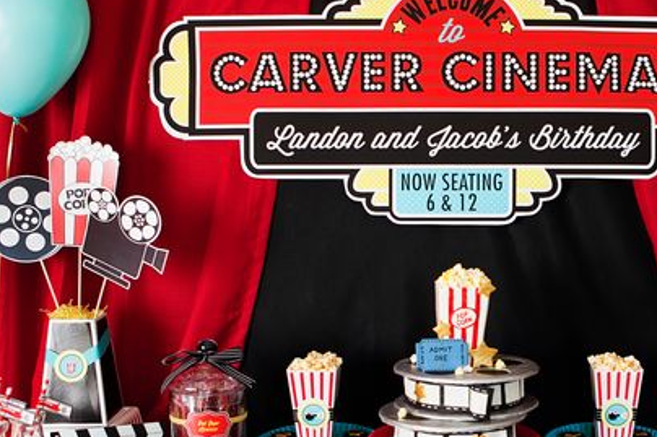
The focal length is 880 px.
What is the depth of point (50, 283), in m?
2.681
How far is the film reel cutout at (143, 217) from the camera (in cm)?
257.6
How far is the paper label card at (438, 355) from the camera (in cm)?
236.3
